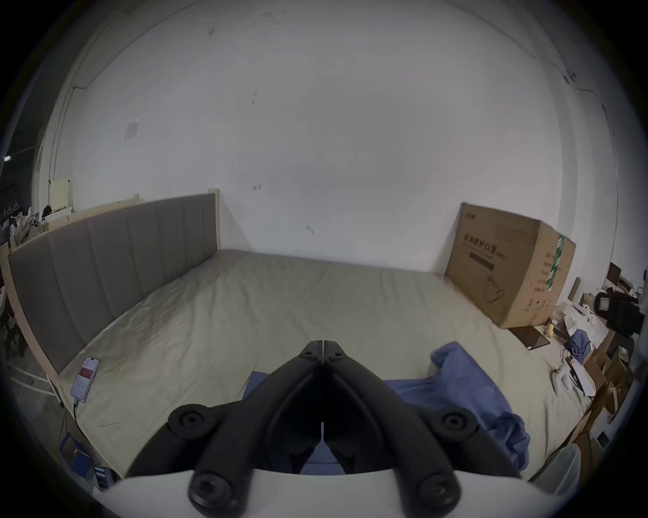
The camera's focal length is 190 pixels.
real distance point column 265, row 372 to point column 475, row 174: 145.8 centimetres
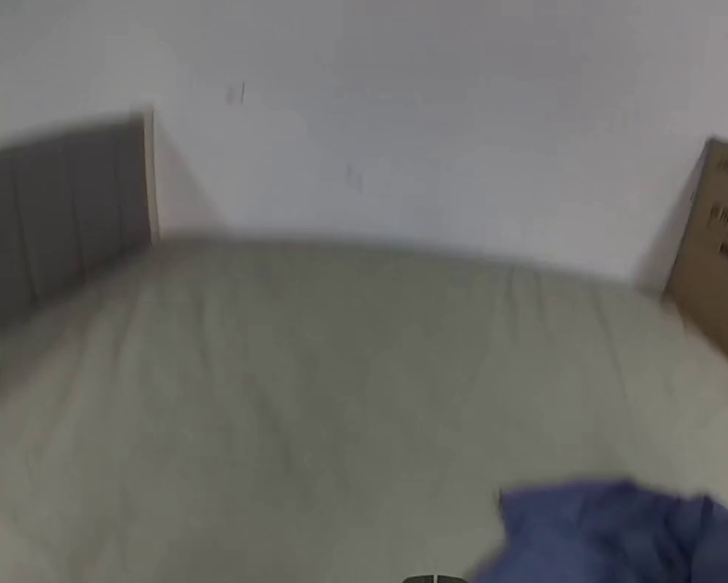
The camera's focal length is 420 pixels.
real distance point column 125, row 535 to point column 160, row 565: 4.9 centimetres
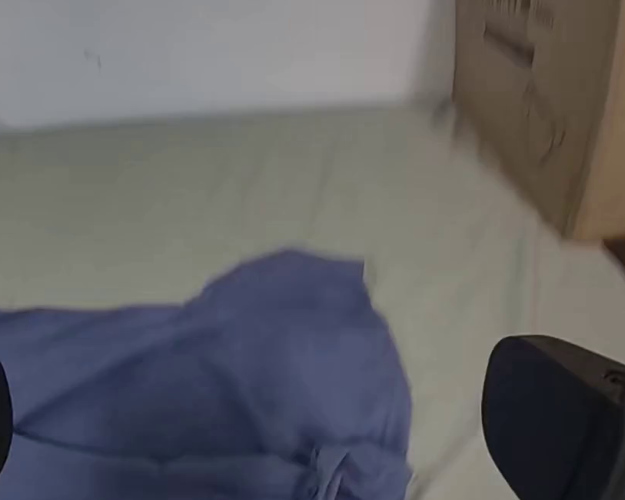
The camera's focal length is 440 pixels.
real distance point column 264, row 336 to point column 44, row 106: 98.3 centimetres
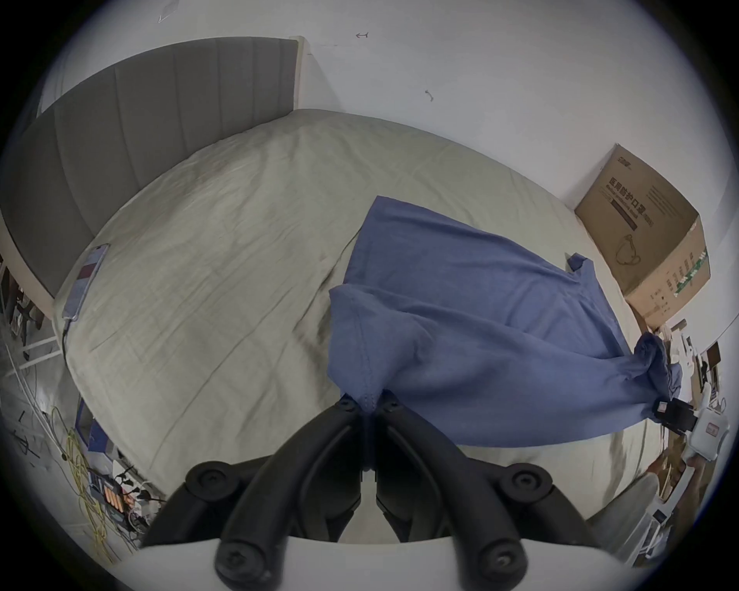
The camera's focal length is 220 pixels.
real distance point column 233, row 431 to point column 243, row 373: 5.1 centimetres
